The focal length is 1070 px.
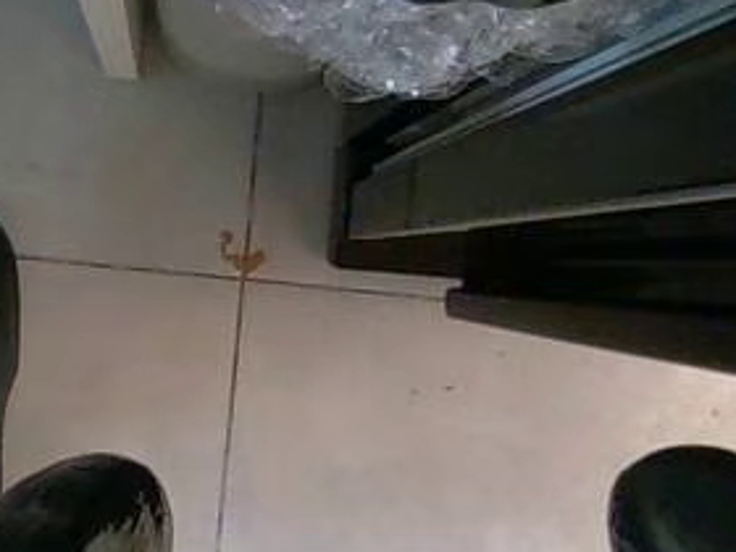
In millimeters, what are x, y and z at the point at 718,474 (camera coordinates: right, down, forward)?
(31, 18, 93)

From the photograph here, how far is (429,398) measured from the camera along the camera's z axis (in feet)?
2.204

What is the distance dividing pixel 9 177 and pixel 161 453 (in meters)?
0.188

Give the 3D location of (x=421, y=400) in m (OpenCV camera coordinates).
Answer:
(0.033, 0.081, 0.671)

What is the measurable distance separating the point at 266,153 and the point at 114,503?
0.568m

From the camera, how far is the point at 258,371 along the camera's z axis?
65.3cm

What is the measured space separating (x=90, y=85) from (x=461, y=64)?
0.460 m

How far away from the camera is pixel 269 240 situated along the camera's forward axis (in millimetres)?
649

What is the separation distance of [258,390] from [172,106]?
18.0cm

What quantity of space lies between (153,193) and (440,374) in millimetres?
212

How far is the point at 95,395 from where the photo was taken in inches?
24.82

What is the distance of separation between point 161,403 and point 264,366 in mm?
68

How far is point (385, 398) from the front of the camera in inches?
26.31

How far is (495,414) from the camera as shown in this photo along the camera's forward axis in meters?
0.678

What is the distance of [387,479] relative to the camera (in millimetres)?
668

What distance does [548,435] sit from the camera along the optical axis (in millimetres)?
683

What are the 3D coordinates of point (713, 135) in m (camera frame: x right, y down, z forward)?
(0.058, -0.023, 0.185)

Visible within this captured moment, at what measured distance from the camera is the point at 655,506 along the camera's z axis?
95 mm
